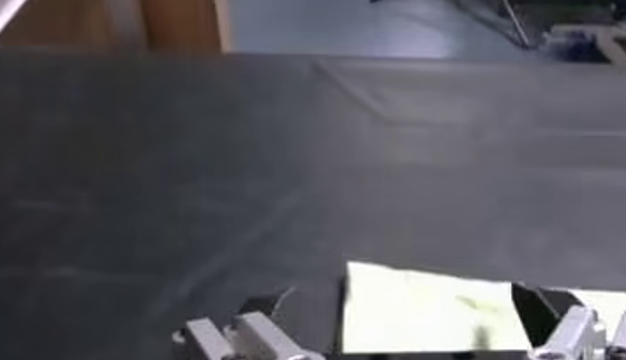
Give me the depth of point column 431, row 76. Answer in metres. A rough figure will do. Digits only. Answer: 0.36
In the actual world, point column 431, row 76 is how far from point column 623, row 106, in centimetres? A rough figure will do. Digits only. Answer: 12
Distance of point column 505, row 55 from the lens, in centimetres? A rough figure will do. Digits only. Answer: 198
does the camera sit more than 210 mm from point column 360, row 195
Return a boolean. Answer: True
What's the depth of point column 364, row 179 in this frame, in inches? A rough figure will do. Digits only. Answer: 12
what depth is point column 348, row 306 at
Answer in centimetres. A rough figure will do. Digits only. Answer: 24
